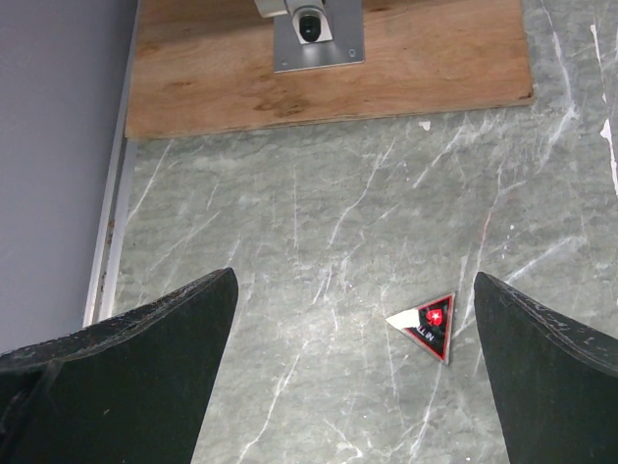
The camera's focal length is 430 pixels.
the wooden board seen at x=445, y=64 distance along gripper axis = 33.3 cm
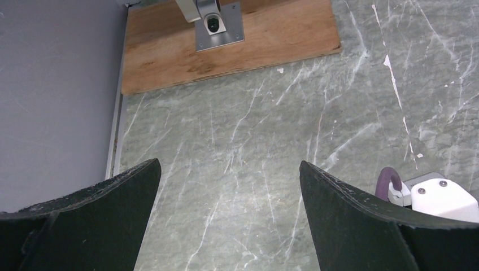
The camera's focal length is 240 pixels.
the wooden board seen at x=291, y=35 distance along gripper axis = 35.4 cm
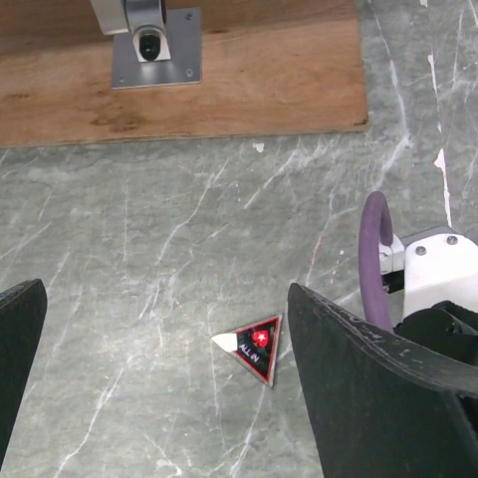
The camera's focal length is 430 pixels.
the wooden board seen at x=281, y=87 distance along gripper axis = 33.2 cm
